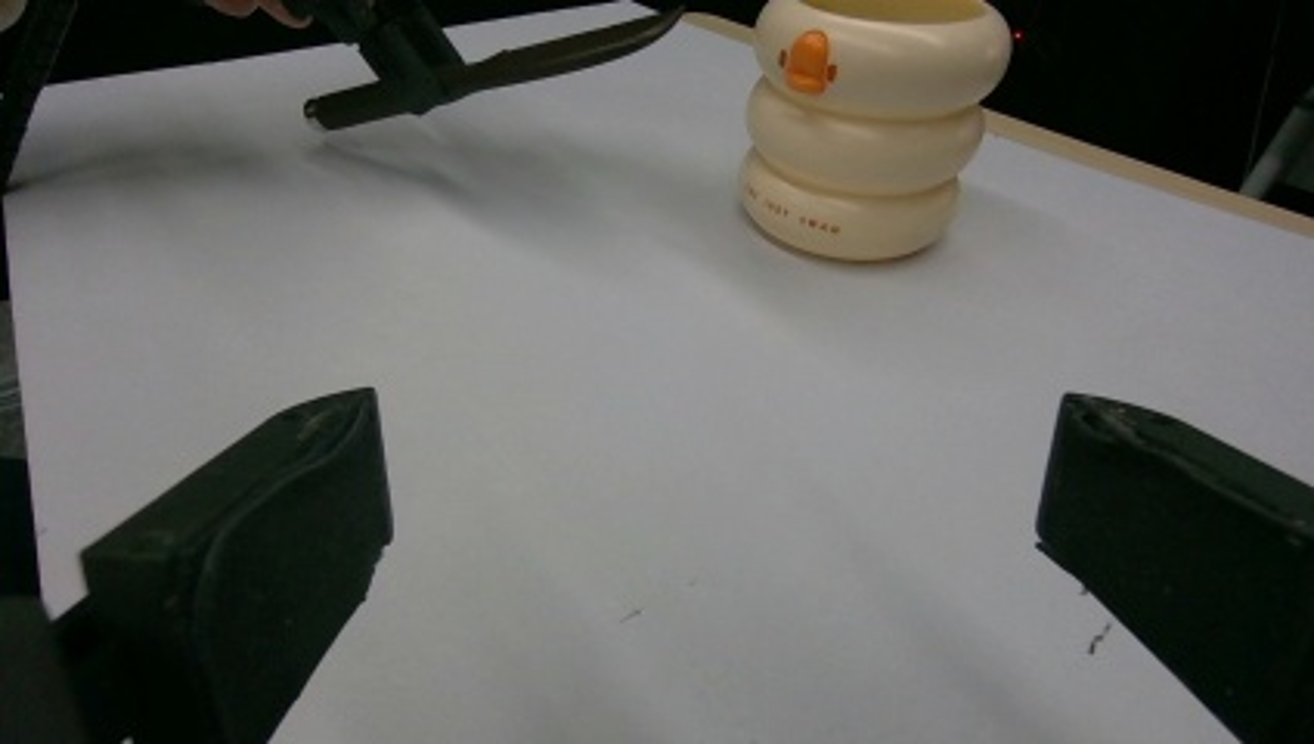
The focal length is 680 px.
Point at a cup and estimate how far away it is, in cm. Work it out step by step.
Position in the image: (869, 131)
Endpoints: (747, 115), (981, 136)
Apparent span = √((981 - 747)² + (136 - 115)²) = 235 px
True span ≈ 9.7 cm
Depth = focal length × true span / apparent span = 680 × 9.7 / 235 = 28.1 cm
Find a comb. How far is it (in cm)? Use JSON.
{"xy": [512, 69], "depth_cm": 30.6}
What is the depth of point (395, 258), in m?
0.30
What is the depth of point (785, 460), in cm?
21.5
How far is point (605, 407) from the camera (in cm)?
23.2
